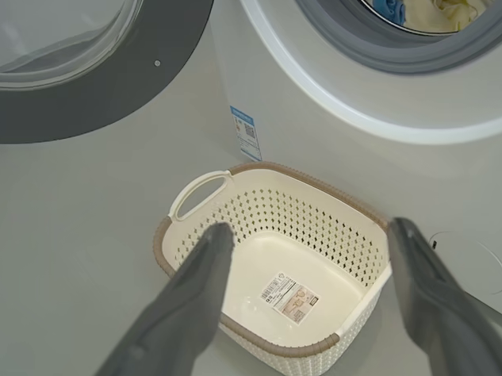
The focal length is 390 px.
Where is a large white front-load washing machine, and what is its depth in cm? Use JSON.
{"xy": [7, 13], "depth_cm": 39.2}
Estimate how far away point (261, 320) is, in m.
0.56
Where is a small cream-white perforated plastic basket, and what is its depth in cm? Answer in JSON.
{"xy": [310, 258], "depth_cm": 63.5}
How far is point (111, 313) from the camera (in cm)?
59.2
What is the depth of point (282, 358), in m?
0.39
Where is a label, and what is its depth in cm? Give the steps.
Location: (285, 294)
Edges: (270, 282), (309, 312)
Apparent size = √((309 − 270)² + (312 − 282)²) = 49 px
Real size ≈ 7.6 cm
Distance = focal length × real size ÷ apparent size = 390 × 7.6 ÷ 49 = 60.5 cm
